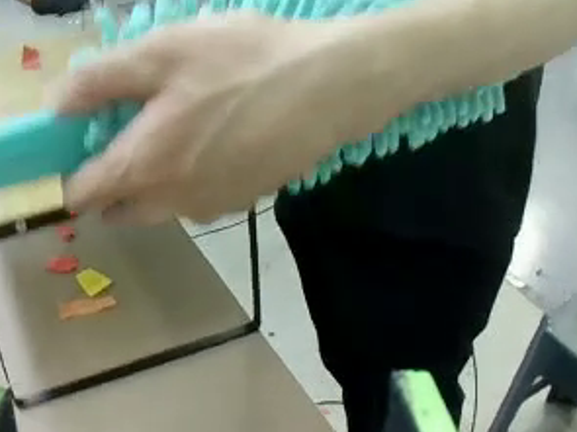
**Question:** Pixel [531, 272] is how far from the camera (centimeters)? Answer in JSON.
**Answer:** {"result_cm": 192.8}

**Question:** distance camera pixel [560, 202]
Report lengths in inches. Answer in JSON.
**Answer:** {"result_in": 87.5}

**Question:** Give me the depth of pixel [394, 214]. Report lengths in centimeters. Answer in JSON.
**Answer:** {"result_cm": 66.4}

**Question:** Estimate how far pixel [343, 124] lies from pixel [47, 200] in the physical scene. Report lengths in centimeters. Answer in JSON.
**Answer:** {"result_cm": 24.3}

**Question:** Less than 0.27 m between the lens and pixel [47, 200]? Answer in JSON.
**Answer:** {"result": false}

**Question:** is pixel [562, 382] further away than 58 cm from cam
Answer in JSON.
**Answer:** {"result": true}

